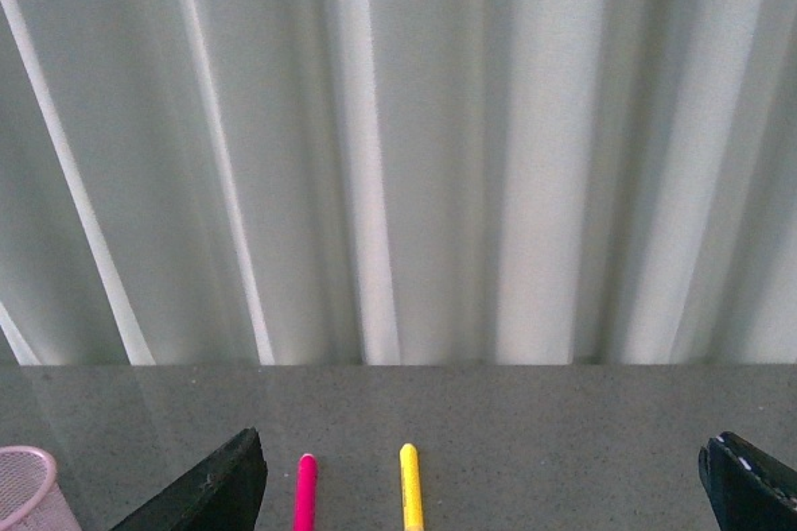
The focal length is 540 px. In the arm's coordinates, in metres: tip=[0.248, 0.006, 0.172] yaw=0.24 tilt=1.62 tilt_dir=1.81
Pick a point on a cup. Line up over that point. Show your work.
Cup: pixel (28, 515)
Where the gripper would land: below the image
Gap right in the image ≈ -0.270 m
Gap up in the image ≈ 0.167 m
Image right, in the arm's axes = (cos(yaw), sin(yaw)) = (cos(0.24), sin(0.24)) = (0.971, 0.238)
Image up, in the arm's axes = (-sin(yaw), cos(yaw)) = (-0.238, 0.971)
Move = gap right × image right + gap up × image up = -0.270 × (0.971, 0.238) + 0.167 × (-0.238, 0.971) = (-0.302, 0.098) m
New position = tip + move = (0.248, 0.006) + (-0.302, 0.098) = (-0.054, 0.104) m
Length of the move = √((-0.302)² + 0.098²) = 0.318 m
Lined up to begin with (within 0.02 m)? 0.318 ≥ 0.02, so no
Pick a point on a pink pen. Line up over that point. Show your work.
Pink pen: pixel (303, 510)
Where the gripper would land: below the image
Gap right in the image ≈ -0.122 m
Gap up in the image ≈ 0.245 m
Image right, in the arm's axes = (cos(yaw), sin(yaw)) = (cos(0.24), sin(0.24)) = (0.971, 0.238)
Image up, in the arm's axes = (-sin(yaw), cos(yaw)) = (-0.238, 0.971)
Move = gap right × image right + gap up × image up = -0.122 × (0.971, 0.238) + 0.245 × (-0.238, 0.971) = (-0.177, 0.209) m
New position = tip + move = (0.248, 0.006) + (-0.177, 0.209) = (0.071, 0.215) m
Length of the move = √((-0.177)² + 0.209²) = 0.274 m
Lined up to begin with (within 0.02 m)? 0.274 ≥ 0.02, so no
